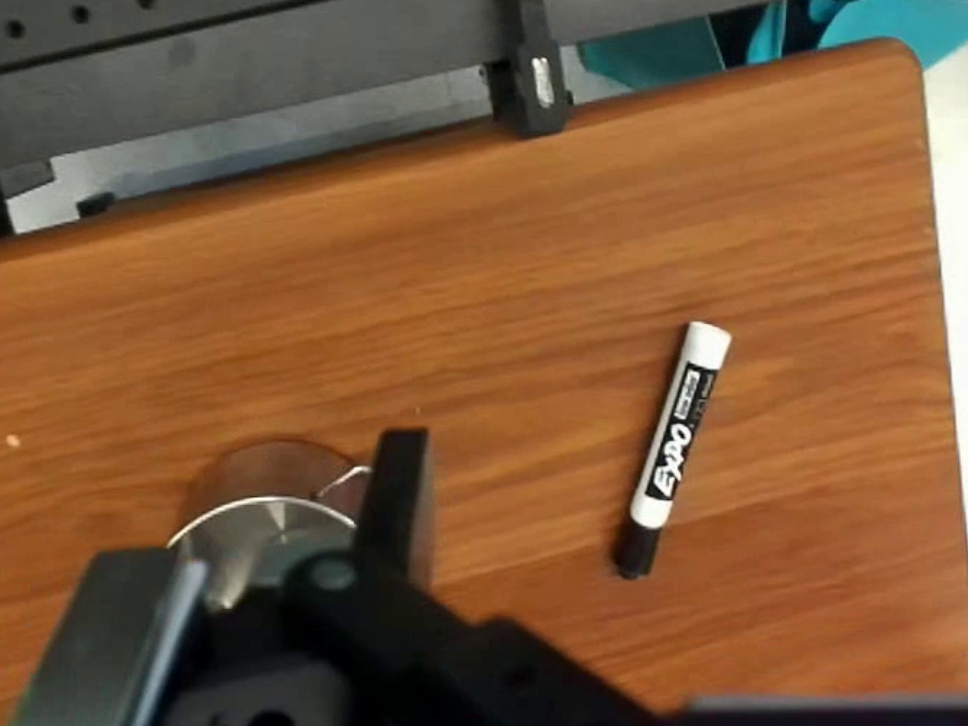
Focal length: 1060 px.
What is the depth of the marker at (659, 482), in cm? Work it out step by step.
True span ≈ 12.6 cm
Endpoints: (628, 578), (711, 324)
Span in the image = √((711 − 628)² + (578 − 324)²) = 267 px
Distance from the camera = focal length × true span ÷ span in the image = 1060 × 12.6 ÷ 267 = 50.0 cm
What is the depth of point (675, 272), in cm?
46.4
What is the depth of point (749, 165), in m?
0.45
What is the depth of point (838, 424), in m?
0.49
